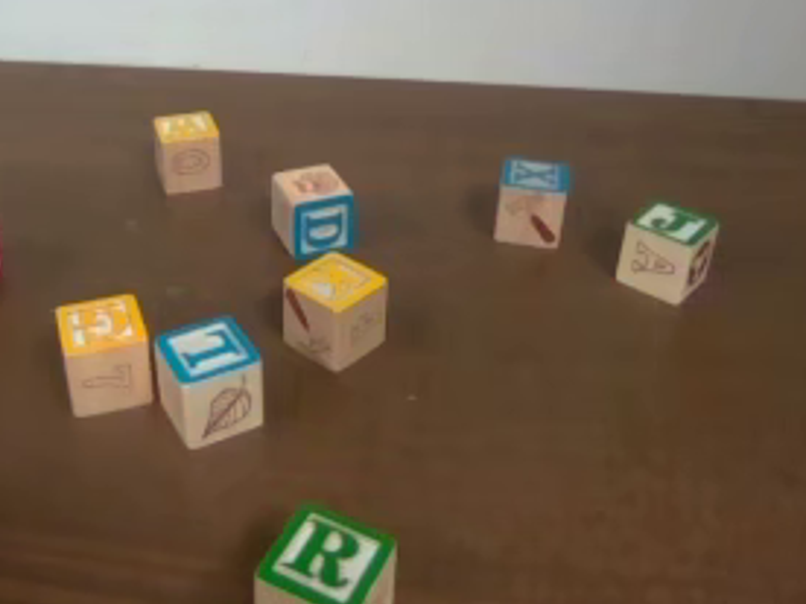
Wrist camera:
If the goal is to get the cube located at 205,354 farther from the photo's vertical midline, should I tap its right or left side?
right
Which direction, left or right as seen in the image, should the block located at 328,564 be nudged to get it farther from the cube located at 205,354?
right
If you slide a card upward over the picture from the bottom, which of the cube located at 205,354 or the block located at 328,564 disappears sooner?
the block
